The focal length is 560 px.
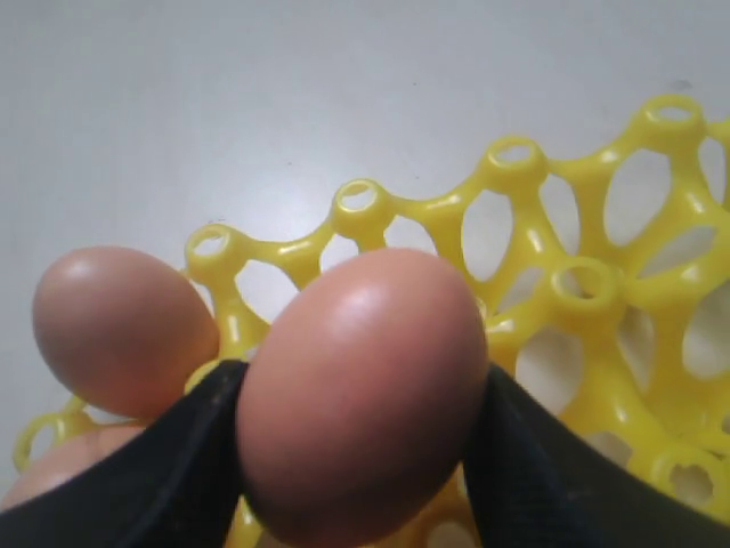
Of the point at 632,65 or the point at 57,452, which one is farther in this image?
the point at 632,65

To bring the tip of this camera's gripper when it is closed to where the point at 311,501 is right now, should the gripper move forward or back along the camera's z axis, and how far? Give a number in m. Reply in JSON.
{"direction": "back", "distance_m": 0.032}

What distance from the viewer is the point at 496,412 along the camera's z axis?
3.83 inches

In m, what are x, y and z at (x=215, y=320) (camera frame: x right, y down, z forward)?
(-0.048, 0.022, 0.181)

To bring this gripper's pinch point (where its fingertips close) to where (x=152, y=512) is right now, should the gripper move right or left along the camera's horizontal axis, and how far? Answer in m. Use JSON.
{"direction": "left", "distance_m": 0.024}

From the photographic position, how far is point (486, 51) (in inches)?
10.91

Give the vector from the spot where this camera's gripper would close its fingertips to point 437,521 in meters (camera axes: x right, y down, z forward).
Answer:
(0.016, 0.026, 0.001)

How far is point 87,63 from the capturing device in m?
0.33

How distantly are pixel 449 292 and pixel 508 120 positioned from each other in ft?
0.56

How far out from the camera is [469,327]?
96 millimetres

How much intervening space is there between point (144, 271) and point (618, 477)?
12.6 centimetres

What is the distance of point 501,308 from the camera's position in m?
0.19

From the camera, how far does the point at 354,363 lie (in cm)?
8.7

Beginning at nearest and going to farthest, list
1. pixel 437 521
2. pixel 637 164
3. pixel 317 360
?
pixel 317 360 → pixel 437 521 → pixel 637 164

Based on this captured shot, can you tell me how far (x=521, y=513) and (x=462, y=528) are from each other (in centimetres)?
4.1

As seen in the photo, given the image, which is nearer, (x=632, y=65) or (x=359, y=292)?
(x=359, y=292)

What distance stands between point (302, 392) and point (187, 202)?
0.18 metres

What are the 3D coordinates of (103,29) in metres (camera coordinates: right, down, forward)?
(-0.161, -0.137, 0.351)

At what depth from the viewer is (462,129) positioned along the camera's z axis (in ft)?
0.82

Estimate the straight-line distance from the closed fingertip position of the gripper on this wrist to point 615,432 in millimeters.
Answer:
65

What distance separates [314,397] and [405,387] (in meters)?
0.01

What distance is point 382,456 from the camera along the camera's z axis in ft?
0.28

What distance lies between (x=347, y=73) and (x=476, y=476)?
224 millimetres

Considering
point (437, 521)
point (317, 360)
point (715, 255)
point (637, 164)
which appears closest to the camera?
point (317, 360)

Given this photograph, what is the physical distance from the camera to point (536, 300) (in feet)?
0.49

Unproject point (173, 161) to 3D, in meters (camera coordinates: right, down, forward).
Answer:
(-0.090, -0.042, 0.269)

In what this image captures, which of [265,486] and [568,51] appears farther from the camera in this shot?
[568,51]
